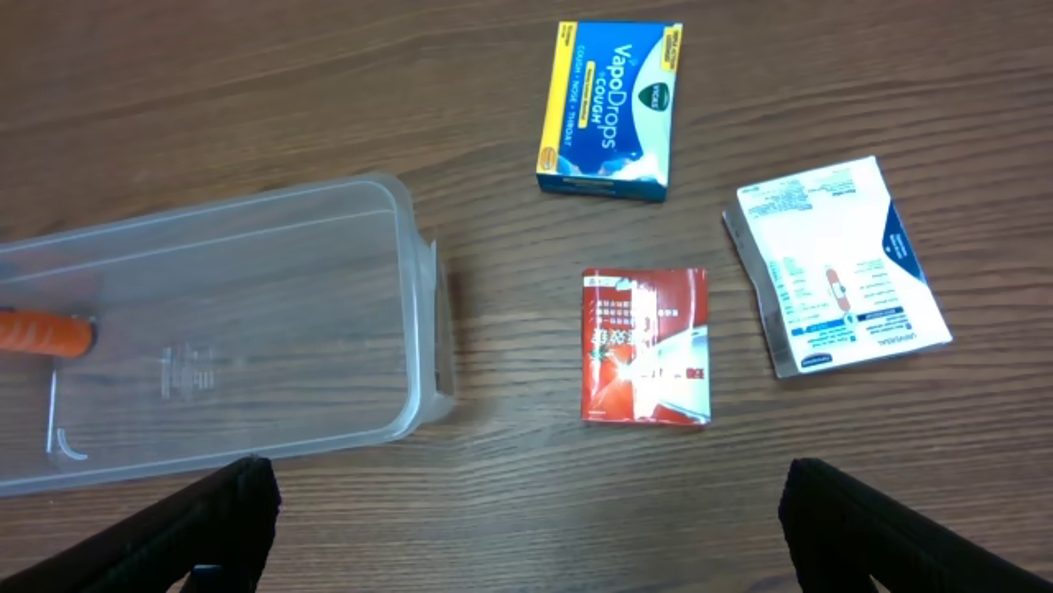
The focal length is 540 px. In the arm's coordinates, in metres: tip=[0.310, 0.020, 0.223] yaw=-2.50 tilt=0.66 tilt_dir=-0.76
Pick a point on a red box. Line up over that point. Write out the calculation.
Red box: pixel (647, 346)
Going straight down, the gripper lands at: (572, 437)
Offset right in the image ≈ 0.044 m
Offset up in the image ≈ 0.050 m
Image right, in the arm's axes = (cos(yaw), sin(yaw)) = (cos(-2.50), sin(-2.50)) = (-0.801, -0.598)
Image up, in the arm's axes = (-sin(yaw), cos(yaw)) = (0.598, -0.801)
Move = offset right * image right + offset up * image up = 0.044 * (-0.801, -0.598) + 0.050 * (0.598, -0.801) = (-0.005, -0.066) m
Goal = tip + move = (0.310, 0.020) + (-0.005, -0.066) = (0.305, -0.046) m
Length of the move = sqrt((-0.005)^2 + (-0.066)^2) = 0.066 m
Lined up already (within 0.02 m)? 0.066 >= 0.02, so no
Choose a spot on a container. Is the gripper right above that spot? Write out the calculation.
Container: pixel (249, 313)
Going straight down, the gripper lands at: (572, 437)
Offset right in the image ≈ -0.225 m
Offset up in the image ≈ 0.080 m
Image right, in the arm's axes = (cos(yaw), sin(yaw)) = (cos(-2.50), sin(-2.50)) = (-0.801, -0.598)
Image up, in the arm's axes = (-sin(yaw), cos(yaw)) = (0.598, -0.801)
Move = offset right * image right + offset up * image up = -0.225 * (-0.801, -0.598) + 0.080 * (0.598, -0.801) = (0.228, 0.070) m
Goal = tip + move = (0.310, 0.020) + (0.228, 0.070) = (0.538, 0.090) m
Length of the move = sqrt(0.228^2 + 0.070^2) = 0.239 m
Lined up (within 0.02 m)? 0.239 >= 0.02, so no
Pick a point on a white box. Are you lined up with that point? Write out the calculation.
White box: pixel (836, 267)
Going straight down, the gripper lands at: (572, 437)
Offset right in the image ≈ 0.143 m
Offset up in the image ≈ 0.090 m
Image right, in the arm's axes = (cos(yaw), sin(yaw)) = (cos(-2.50), sin(-2.50)) = (-0.801, -0.598)
Image up, in the arm's axes = (-sin(yaw), cos(yaw)) = (0.598, -0.801)
Move = offset right * image right + offset up * image up = 0.143 * (-0.801, -0.598) + 0.090 * (0.598, -0.801) = (-0.061, -0.158) m
Goal = tip + move = (0.310, 0.020) + (-0.061, -0.158) = (0.249, -0.138) m
Length of the move = sqrt((-0.061)^2 + (-0.158)^2) = 0.169 m
Lined up (within 0.02 m)? 0.169 >= 0.02, so no
